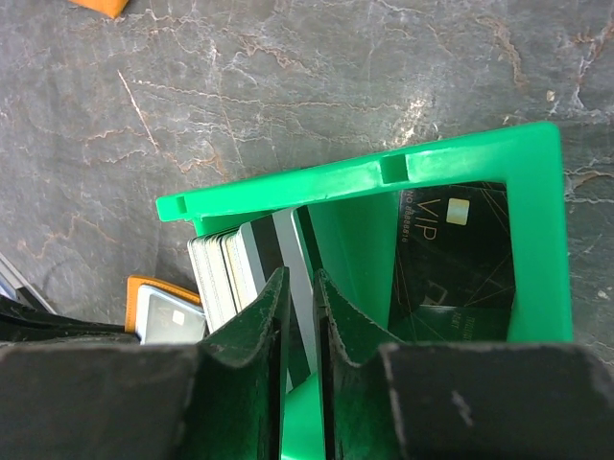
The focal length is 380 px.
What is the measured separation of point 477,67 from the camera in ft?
0.48

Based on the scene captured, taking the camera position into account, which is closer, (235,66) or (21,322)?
(235,66)

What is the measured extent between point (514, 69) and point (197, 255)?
0.513ft

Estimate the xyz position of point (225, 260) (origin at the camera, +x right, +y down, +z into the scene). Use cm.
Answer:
(-3.6, 1.3, 17.2)

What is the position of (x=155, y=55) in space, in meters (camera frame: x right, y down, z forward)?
(-0.100, -0.118, 0.249)

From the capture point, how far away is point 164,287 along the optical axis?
0.29m

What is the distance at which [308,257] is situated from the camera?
0.17 meters

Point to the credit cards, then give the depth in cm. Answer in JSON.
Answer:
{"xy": [219, 273], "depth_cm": 17.6}

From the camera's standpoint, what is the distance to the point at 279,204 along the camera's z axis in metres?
0.12

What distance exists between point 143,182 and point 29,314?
12.9cm

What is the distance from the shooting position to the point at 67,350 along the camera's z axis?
3.4 centimetres

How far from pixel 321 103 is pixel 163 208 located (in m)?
0.09

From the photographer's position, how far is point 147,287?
0.931 feet

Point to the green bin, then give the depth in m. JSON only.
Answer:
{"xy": [365, 181], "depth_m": 0.100}

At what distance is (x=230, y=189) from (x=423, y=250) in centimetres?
9.6

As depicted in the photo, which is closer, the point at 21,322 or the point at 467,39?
the point at 467,39

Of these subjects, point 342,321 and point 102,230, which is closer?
point 342,321

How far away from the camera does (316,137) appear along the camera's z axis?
7.76 inches

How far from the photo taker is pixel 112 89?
28.6 cm
